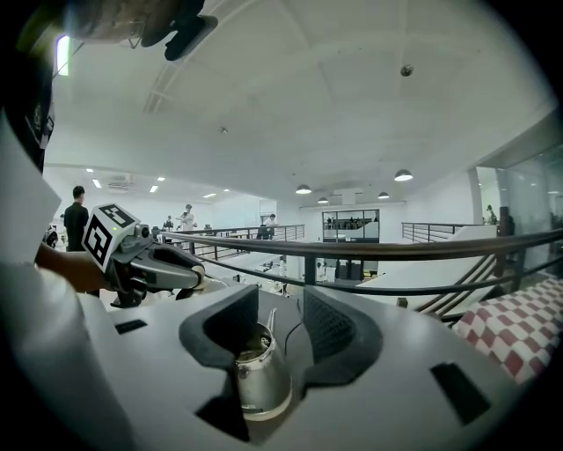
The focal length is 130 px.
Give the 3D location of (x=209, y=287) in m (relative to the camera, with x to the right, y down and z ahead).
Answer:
(-0.111, 0.099, 0.178)

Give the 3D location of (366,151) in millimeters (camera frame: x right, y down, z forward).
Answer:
(2629, -2245, 3442)

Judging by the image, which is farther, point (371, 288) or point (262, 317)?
point (371, 288)

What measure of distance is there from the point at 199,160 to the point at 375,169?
19.228ft

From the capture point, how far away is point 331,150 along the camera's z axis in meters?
3.70

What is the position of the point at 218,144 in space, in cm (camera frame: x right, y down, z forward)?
(-159.2, -199.1, 287.9)

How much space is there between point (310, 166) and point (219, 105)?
351.1 centimetres

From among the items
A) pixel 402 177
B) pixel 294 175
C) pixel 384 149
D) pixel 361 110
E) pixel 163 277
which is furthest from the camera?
pixel 294 175

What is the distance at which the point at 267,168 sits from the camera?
446.2 cm

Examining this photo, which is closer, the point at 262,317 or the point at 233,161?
the point at 262,317

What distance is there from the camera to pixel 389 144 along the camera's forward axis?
2913mm

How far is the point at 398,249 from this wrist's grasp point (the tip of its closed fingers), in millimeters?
638

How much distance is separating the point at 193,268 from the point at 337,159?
5.02 meters

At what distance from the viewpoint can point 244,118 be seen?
8.256 ft

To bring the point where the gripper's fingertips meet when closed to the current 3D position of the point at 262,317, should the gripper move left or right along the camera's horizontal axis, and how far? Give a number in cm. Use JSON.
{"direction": "left", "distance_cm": 7.2}

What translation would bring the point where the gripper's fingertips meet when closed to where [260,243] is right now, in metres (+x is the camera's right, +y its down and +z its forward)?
(-0.127, 0.076, 0.724)

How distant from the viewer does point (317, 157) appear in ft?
13.41

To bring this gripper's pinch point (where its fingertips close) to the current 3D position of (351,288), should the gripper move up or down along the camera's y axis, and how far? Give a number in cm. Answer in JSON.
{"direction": "down", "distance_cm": 28.1}

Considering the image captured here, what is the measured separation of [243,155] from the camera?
11.557 ft

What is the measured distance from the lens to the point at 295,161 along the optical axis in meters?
4.36

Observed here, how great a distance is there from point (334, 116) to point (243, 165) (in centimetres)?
279.0

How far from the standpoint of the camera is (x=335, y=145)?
3.48 m

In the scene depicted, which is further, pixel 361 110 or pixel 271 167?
pixel 271 167

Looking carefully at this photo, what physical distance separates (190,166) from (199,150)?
464 millimetres

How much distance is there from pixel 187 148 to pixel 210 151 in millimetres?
566

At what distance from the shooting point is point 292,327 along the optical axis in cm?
41.7

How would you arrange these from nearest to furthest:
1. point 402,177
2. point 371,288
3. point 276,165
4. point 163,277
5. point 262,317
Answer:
point 163,277 < point 262,317 < point 371,288 < point 402,177 < point 276,165
